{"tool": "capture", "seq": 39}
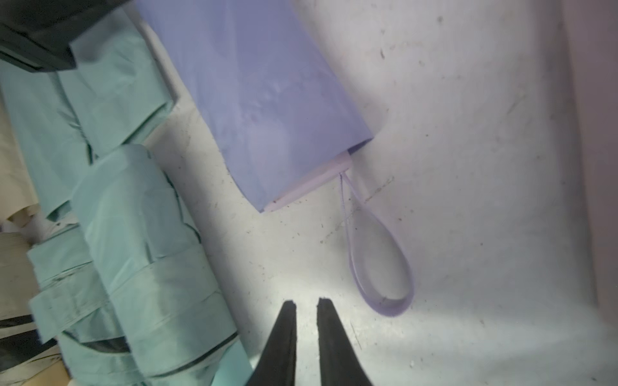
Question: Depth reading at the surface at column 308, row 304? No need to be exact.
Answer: ~13 cm.

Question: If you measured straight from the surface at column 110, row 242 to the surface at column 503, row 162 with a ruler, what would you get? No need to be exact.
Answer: ~21 cm.

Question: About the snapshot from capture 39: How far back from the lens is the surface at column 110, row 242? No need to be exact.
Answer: ~12 cm.

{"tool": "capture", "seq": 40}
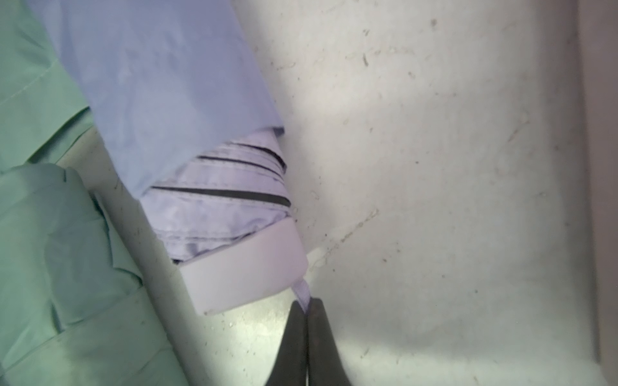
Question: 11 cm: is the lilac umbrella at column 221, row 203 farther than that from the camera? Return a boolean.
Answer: False

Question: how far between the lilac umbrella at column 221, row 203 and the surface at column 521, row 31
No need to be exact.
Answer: ~13 cm.

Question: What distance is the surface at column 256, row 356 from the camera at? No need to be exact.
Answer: ~11 cm.

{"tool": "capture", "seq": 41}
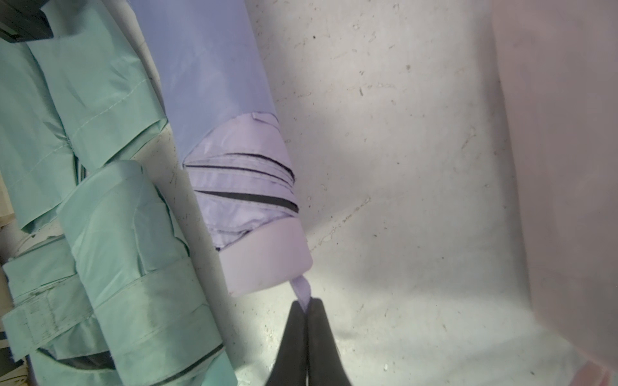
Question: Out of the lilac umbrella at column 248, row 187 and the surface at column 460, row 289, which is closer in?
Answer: The lilac umbrella at column 248, row 187.

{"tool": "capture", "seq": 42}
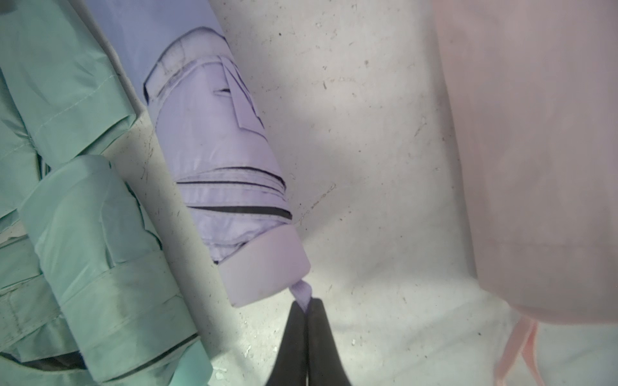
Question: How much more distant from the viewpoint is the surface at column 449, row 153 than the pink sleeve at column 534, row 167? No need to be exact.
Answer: ~4 cm.

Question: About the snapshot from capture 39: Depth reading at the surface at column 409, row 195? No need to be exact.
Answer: ~12 cm.

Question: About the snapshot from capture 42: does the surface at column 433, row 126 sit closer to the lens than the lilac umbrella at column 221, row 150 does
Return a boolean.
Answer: False

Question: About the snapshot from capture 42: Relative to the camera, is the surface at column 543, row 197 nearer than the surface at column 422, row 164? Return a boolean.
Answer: True

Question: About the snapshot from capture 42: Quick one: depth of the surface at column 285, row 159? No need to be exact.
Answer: ~15 cm.

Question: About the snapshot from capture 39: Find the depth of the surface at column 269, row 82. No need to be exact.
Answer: ~11 cm.

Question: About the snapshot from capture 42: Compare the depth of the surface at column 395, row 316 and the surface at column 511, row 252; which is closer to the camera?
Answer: The surface at column 511, row 252.

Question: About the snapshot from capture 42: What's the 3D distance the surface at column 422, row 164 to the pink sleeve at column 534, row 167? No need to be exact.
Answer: ~5 cm.

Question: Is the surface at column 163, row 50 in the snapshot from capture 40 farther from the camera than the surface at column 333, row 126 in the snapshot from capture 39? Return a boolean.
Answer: False

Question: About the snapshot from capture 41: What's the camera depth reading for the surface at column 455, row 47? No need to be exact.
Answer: ~13 cm.

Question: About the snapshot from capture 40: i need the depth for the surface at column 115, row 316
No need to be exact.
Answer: ~10 cm.

